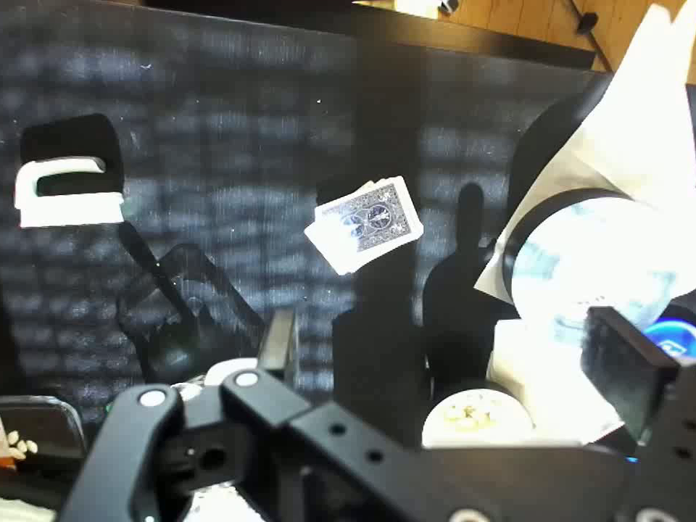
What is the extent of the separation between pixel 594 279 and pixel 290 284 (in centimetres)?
30.8

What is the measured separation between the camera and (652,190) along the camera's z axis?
1.658ft

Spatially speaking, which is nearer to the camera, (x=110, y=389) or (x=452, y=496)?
(x=452, y=496)

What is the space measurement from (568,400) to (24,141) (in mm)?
633

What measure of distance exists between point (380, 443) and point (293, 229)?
1.573 ft

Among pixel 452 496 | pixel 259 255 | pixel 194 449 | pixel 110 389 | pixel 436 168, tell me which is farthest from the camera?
pixel 110 389

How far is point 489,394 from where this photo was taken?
0.585 meters

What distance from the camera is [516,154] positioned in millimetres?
520

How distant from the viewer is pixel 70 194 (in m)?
0.543

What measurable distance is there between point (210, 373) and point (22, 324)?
0.740 feet

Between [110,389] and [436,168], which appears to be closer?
[436,168]

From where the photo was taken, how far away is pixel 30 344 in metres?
0.624

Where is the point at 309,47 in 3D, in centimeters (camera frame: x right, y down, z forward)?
(-3.6, -20.0, 49.8)

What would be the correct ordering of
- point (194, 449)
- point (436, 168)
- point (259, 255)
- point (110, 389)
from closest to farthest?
point (194, 449) < point (436, 168) < point (259, 255) < point (110, 389)

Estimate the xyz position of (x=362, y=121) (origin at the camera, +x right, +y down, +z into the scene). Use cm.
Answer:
(1.4, -13.6, 51.8)

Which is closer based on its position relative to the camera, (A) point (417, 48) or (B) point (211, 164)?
(A) point (417, 48)

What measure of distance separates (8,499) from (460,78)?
0.723 metres

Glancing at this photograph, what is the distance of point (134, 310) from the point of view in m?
0.603

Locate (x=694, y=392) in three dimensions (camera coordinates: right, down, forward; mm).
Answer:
(71, 27, 109)

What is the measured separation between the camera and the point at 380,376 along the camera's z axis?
2.016ft

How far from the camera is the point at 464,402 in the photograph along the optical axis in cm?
59.4

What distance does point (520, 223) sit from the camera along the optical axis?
540mm

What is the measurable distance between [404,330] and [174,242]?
269 mm
